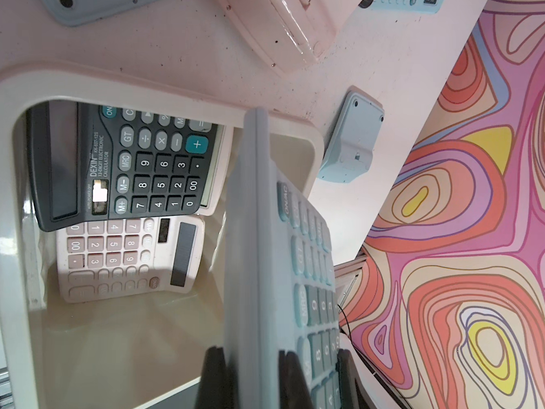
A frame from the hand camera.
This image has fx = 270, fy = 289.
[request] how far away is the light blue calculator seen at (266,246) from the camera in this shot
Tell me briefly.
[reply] Approximately 0.084 meters.
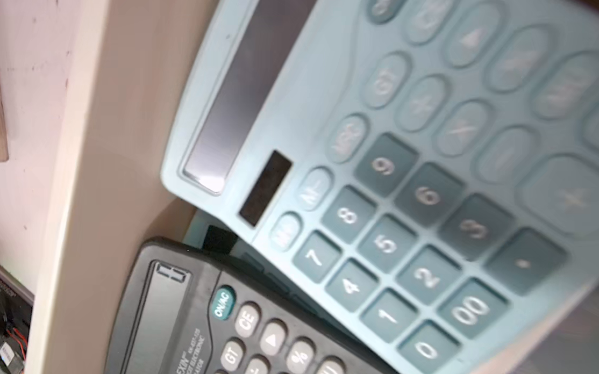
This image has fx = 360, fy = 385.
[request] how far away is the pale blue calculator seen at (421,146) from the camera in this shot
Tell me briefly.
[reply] Approximately 0.138 meters.
